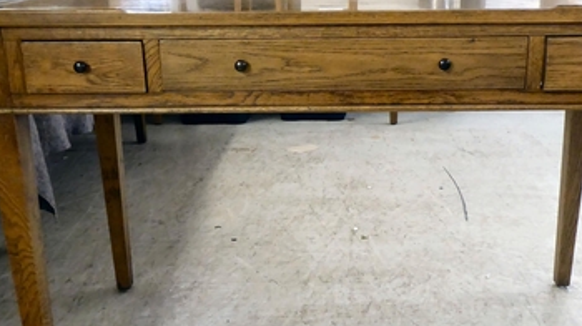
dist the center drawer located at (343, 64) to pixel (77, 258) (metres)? 1.28
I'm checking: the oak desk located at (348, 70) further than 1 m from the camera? Yes.
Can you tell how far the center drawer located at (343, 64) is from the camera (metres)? 2.10
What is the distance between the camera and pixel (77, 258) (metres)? 3.08
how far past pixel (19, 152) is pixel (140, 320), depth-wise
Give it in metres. 0.54
